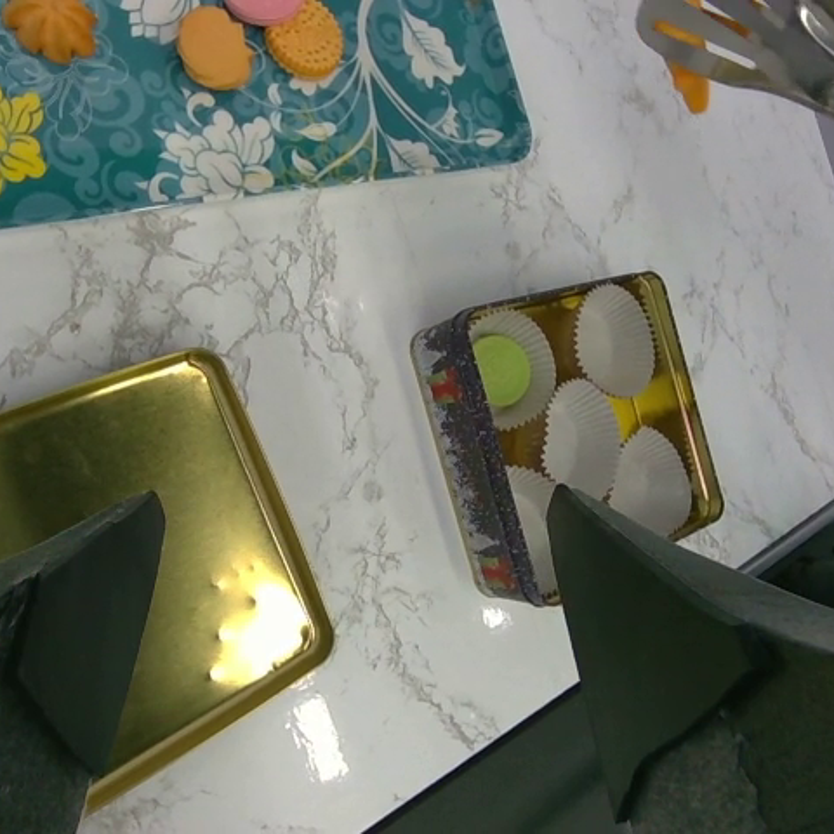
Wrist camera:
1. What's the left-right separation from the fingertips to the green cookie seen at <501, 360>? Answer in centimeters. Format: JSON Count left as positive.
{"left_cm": -8.9}
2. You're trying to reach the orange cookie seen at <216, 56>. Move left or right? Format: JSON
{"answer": "left"}
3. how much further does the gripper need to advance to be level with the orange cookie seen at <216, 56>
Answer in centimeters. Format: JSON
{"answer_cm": 29.2}
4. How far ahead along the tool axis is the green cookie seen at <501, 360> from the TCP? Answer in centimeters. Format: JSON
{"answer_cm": 21.3}
